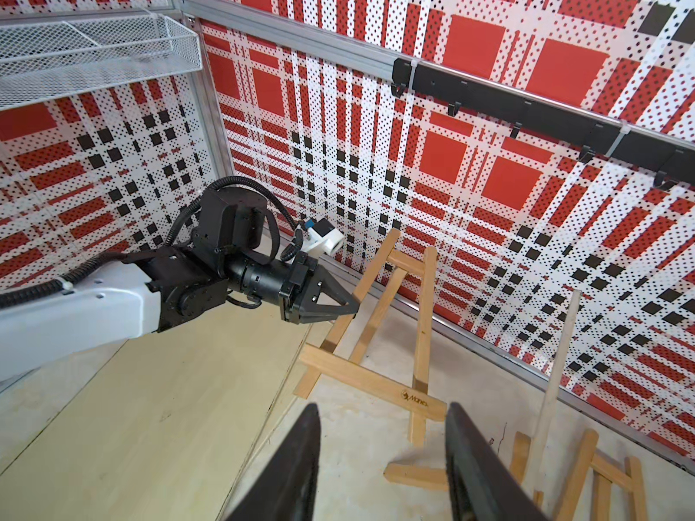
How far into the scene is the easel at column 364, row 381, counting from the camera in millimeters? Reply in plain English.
Maybe 333 millimetres.

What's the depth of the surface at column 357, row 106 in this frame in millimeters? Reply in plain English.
That's 498 millimetres.

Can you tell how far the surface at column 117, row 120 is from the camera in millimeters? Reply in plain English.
Around 568 millimetres.

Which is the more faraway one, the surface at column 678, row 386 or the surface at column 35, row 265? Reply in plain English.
The surface at column 35, row 265 is further.

